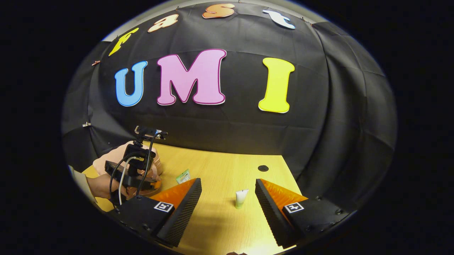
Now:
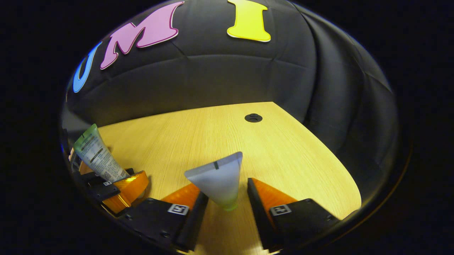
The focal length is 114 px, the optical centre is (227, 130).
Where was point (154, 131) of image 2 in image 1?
[199, 164]
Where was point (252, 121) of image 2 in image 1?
[261, 170]
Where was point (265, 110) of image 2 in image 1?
[273, 163]
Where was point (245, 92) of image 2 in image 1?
[263, 148]
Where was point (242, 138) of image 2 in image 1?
[252, 180]
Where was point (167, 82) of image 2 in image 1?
[213, 134]
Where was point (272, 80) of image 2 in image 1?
[284, 141]
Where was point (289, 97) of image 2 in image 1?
[295, 152]
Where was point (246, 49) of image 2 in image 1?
[269, 119]
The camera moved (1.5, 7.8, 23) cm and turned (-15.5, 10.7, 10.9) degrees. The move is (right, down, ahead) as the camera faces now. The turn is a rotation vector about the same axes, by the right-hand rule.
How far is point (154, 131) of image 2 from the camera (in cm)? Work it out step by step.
Match in image 1: (199, 164)
Lens distortion: too large to triangulate
Depth by eye ~ 31.2 cm
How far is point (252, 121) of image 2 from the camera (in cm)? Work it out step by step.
Match in image 1: (261, 170)
Lens distortion: too large to triangulate
Depth by eye ~ 32.2 cm
